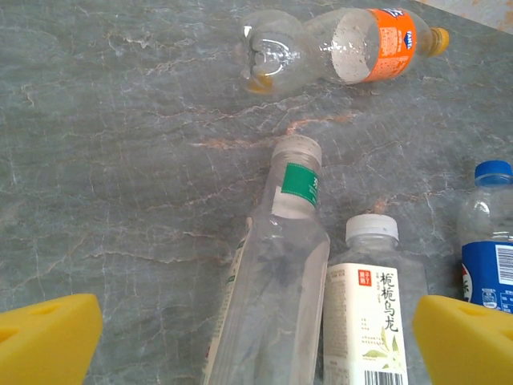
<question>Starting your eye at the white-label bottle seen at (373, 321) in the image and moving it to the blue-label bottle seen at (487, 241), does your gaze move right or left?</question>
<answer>right</answer>
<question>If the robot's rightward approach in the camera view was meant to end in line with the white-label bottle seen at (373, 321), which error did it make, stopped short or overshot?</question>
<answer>stopped short</answer>
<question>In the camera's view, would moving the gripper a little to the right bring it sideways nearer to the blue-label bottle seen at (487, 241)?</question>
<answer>yes</answer>
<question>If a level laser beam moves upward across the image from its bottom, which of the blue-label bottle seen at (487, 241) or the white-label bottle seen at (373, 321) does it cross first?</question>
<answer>the white-label bottle</answer>
